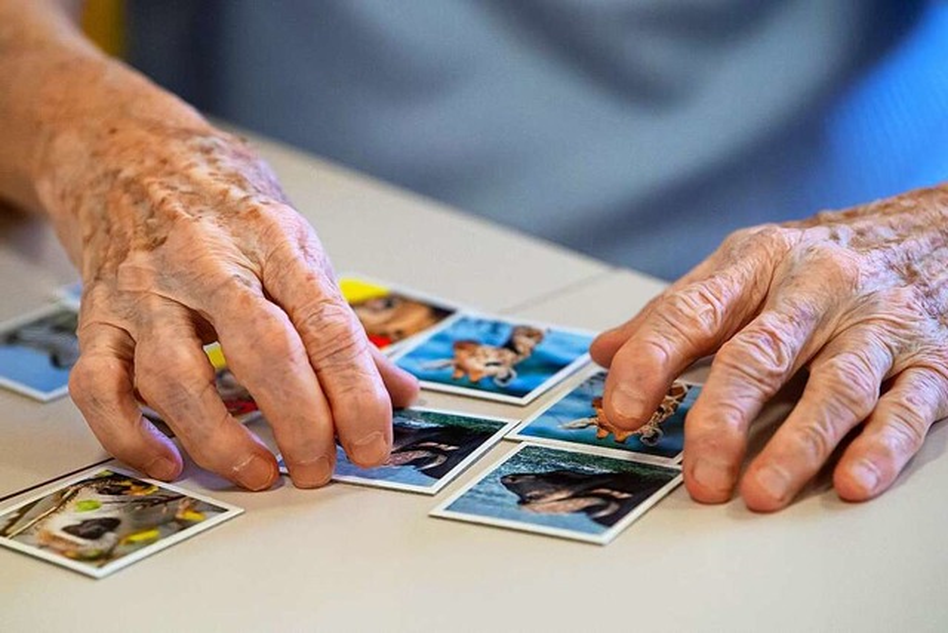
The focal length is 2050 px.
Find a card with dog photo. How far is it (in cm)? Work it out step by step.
Position in the image: (562, 494)
Edges: (431, 512), (680, 482)
Size in the image = √((680 − 431)² + (512 − 482)²) = 251 px
Actual size ≈ 8.0 cm
Depth = focal length × actual size / size in the image = 2050 × 8.0 / 251 = 65.3 cm
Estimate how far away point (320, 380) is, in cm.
67.2
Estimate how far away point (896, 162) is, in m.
0.851
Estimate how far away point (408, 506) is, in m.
0.658
